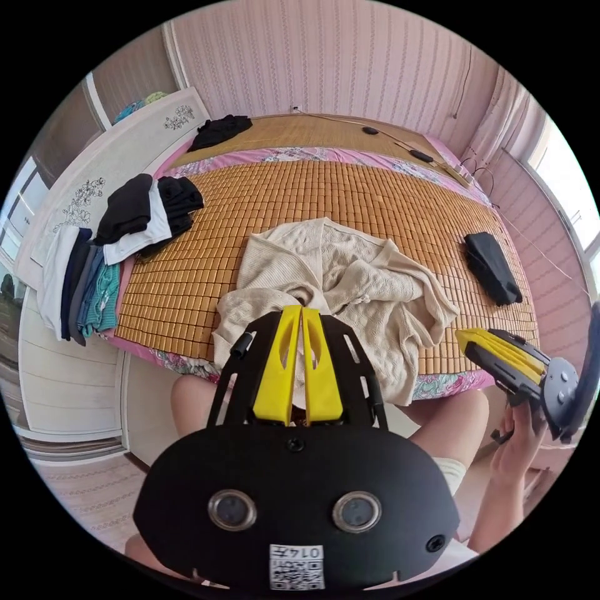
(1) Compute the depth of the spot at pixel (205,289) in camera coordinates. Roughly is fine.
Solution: 17 in
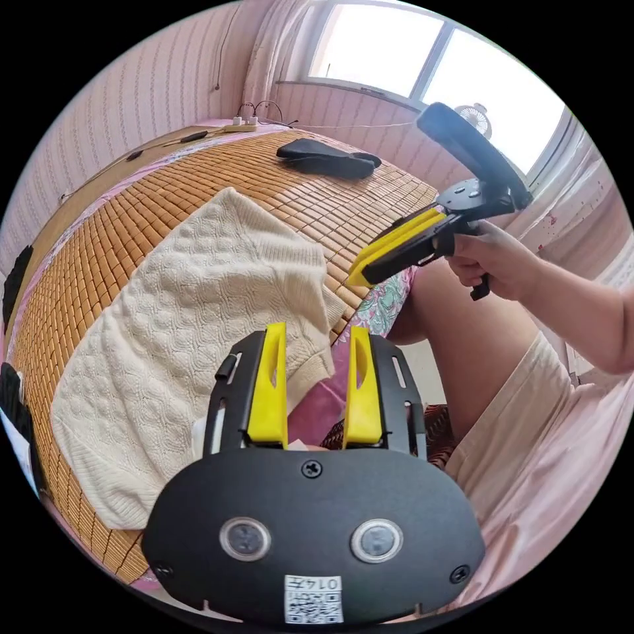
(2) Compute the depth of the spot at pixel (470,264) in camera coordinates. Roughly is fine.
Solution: 6 in
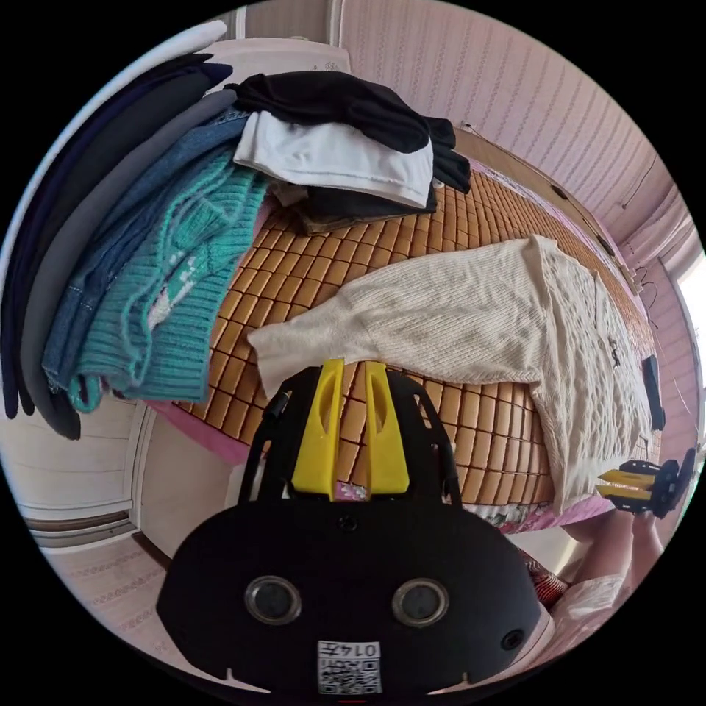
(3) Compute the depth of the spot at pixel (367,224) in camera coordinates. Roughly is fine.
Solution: 11 in
